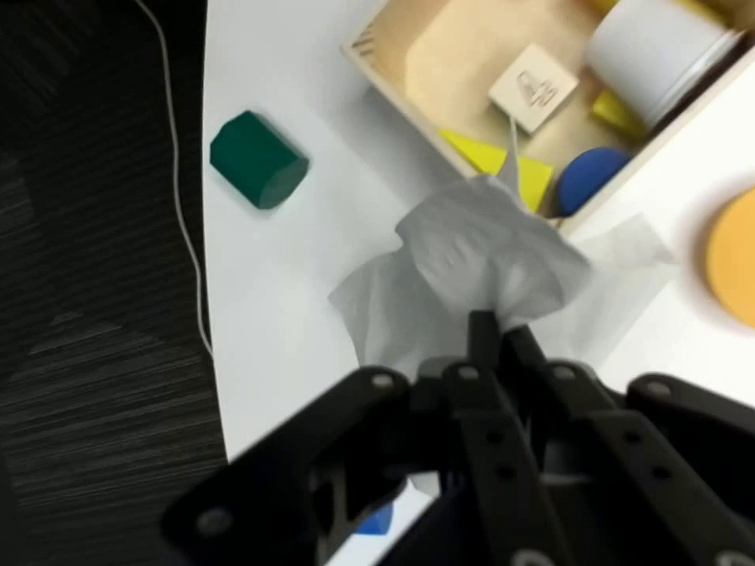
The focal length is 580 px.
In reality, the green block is 3.7 centimetres wide.
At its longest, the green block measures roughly 5.2 centimetres.
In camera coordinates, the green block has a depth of 29.9 centimetres.
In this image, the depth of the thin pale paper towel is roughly 17.0 centimetres.
